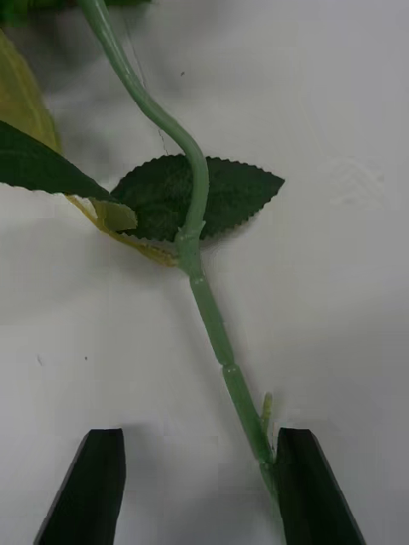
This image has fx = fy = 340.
Please tell me the depth of the spot at (190,473) as seen from the camera. Report lengths in centimetres.
About 11.1 centimeters.
how far between the spot at (83,520) and the spot at (162,76)
Report lengths in centimetres.
About 13.2 centimeters.
how far apart the spot at (371,280) and the spot at (190,473)
Report lengths in centimetres.
About 9.1 centimeters.
